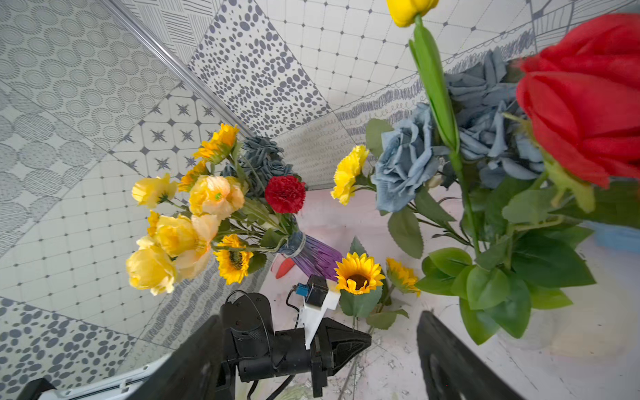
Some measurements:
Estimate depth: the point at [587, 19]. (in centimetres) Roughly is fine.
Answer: It's roughly 32cm from the lens.
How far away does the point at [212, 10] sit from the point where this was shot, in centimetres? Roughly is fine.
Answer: Its depth is about 54cm.
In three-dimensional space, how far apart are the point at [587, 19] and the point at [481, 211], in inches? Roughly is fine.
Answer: Just about 13in.
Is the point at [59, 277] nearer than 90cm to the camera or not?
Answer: Yes.
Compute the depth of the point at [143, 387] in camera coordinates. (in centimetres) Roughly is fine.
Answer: Depth: 6cm.
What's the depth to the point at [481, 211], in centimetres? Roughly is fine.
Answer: Roughly 24cm.
